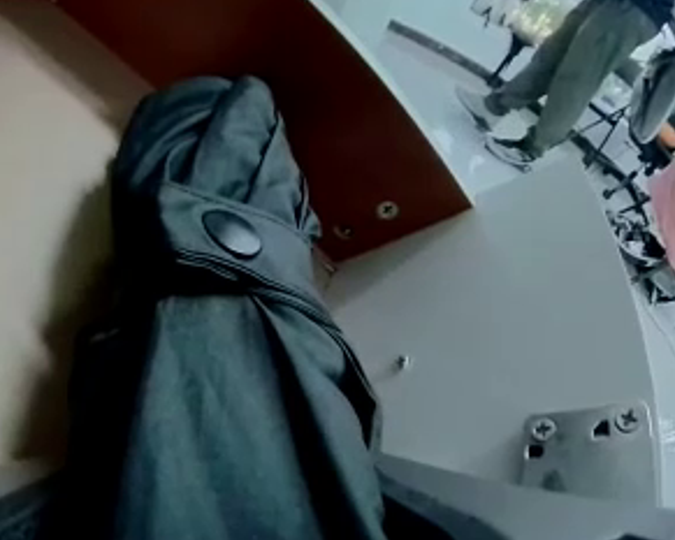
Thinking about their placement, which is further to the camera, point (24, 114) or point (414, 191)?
point (414, 191)

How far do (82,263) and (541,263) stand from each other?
18.5 centimetres

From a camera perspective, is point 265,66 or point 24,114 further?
point 265,66

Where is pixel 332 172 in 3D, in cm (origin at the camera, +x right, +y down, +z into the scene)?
(-0.1, -5.4, 19.7)

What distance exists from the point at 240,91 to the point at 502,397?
5.37 inches

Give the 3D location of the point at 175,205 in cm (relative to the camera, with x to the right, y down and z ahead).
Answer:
(-4.2, -1.8, 8.5)

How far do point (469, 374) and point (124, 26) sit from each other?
9.24 inches

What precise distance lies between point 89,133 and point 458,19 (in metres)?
2.897

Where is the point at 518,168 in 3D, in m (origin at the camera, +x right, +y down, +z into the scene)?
(0.937, -0.507, 1.795)

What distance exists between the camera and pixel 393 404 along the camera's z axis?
0.459 feet

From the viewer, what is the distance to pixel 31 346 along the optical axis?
92mm

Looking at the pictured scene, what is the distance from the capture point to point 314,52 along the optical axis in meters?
0.151

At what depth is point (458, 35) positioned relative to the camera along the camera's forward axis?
92.31 inches

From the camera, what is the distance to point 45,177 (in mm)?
112

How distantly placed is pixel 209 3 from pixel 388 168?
121 mm

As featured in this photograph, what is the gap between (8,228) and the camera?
9.5 cm

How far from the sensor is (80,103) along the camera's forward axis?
0.440ft

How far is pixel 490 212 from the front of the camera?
0.182m

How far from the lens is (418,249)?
0.660 ft

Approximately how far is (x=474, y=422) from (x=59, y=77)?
9.26 inches

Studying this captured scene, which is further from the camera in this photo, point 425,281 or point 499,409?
point 425,281
